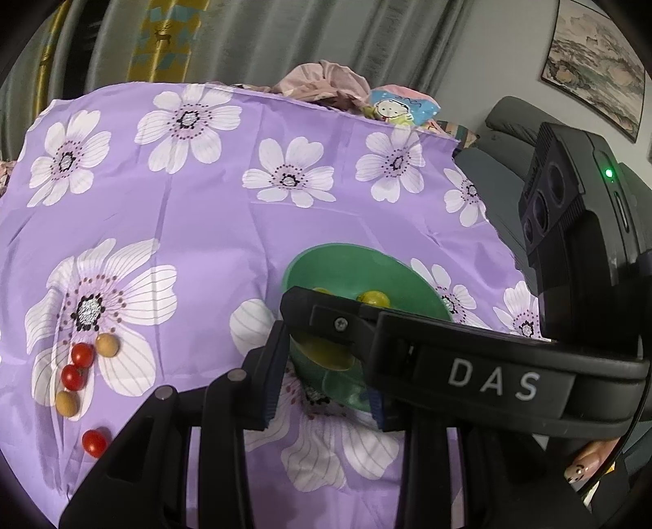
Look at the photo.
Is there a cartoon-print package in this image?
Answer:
yes
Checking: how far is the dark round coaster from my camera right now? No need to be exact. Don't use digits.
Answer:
not in the image
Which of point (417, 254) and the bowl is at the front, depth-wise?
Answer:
the bowl
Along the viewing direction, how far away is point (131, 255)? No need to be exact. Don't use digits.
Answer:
ten inches
